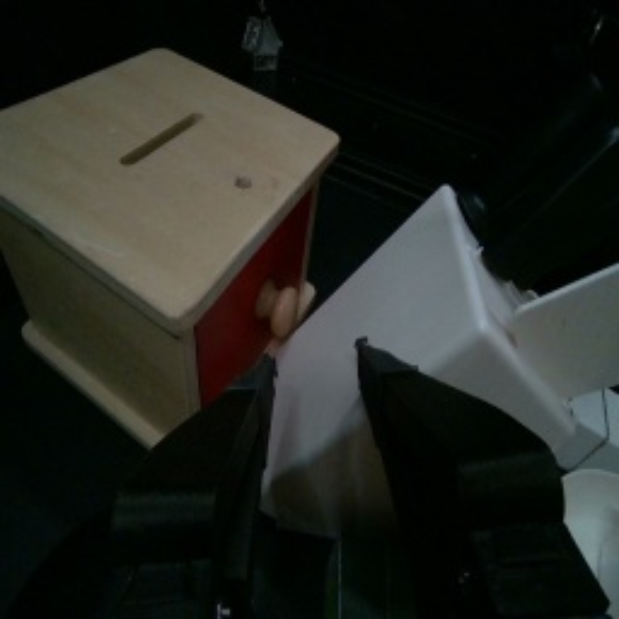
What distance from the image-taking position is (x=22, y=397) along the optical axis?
24.0 centimetres

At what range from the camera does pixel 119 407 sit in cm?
23.7

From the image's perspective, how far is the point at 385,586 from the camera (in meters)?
0.17

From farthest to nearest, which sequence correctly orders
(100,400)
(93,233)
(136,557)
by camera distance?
(100,400)
(93,233)
(136,557)

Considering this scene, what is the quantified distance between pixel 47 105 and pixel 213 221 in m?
0.12

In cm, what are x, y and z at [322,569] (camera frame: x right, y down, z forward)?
(0.7, 10.8, 21.0)

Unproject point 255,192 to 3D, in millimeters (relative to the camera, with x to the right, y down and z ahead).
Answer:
(-29, -47, 200)

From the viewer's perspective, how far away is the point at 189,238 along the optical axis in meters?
0.17

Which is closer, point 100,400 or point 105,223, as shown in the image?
point 105,223

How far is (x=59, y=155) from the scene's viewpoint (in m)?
0.19

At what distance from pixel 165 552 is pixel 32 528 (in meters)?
0.19

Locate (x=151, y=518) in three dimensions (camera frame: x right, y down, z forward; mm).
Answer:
(-29, 29, 69)

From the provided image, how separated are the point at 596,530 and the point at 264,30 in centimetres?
58.6

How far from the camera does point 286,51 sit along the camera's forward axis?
1.899 ft

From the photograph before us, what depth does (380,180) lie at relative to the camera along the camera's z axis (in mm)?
425

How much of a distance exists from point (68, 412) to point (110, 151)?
129mm

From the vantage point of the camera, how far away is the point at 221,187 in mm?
198

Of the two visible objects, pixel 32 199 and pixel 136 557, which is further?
pixel 32 199

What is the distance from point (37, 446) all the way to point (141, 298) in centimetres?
13.6

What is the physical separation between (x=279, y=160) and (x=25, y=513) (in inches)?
8.00

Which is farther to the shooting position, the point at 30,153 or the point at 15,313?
the point at 15,313

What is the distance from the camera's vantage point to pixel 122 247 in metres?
0.17

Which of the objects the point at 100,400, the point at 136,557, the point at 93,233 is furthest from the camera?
the point at 100,400
